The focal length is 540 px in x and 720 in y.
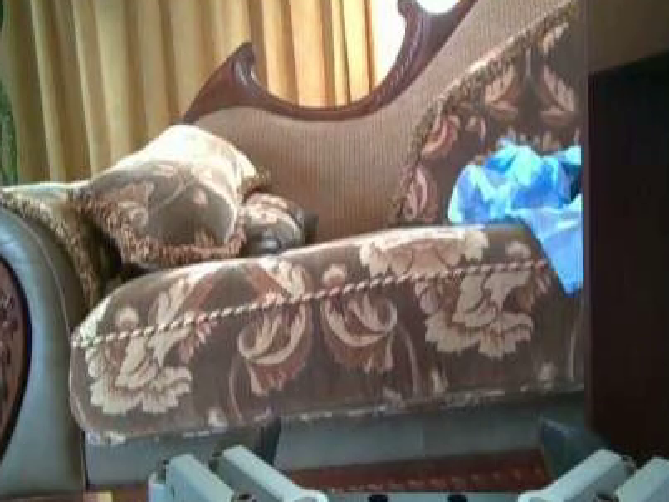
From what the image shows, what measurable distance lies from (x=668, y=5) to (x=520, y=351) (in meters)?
0.569

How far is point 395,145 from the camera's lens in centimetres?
177.4

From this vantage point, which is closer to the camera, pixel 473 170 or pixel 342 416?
pixel 342 416

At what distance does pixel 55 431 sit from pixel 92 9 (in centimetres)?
189.5

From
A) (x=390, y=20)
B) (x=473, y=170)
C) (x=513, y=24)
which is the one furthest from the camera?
(x=390, y=20)

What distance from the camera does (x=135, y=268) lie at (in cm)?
114.5

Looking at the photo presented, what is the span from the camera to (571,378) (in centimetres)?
89.3

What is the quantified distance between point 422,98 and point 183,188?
35.94 inches

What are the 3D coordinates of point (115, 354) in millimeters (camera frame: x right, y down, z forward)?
(-387, 139, 993)

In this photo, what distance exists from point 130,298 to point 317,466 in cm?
42.6

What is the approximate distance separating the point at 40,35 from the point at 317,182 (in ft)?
5.291

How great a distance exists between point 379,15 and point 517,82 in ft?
3.236

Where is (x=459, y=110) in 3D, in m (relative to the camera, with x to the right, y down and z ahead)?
(0.359, -0.300, 1.521)

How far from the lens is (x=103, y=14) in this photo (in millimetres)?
2542

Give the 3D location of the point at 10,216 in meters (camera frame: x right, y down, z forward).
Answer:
(-0.606, -0.048, 1.064)

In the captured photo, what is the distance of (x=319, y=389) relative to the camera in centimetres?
94.6

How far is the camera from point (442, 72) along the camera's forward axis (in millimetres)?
1798

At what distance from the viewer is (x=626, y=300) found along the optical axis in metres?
0.567

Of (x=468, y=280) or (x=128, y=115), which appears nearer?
(x=468, y=280)

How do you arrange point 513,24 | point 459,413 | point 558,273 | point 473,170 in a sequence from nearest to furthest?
point 558,273 → point 459,413 → point 473,170 → point 513,24

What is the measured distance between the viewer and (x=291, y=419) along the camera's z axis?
37.87 inches

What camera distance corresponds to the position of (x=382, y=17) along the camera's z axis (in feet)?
7.719
